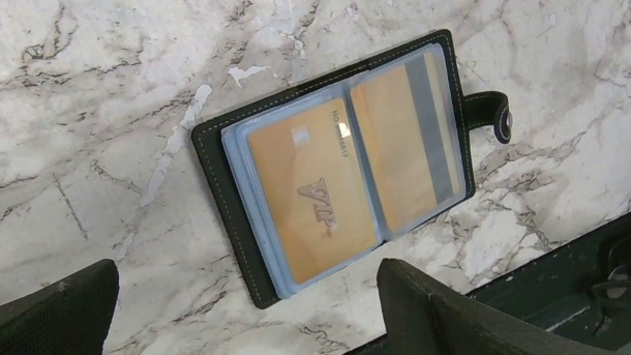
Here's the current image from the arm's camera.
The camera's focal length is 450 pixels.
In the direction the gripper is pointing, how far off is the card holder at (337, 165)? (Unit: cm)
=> 8.5 centimeters
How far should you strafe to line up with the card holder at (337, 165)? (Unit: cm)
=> 4.3 centimeters right
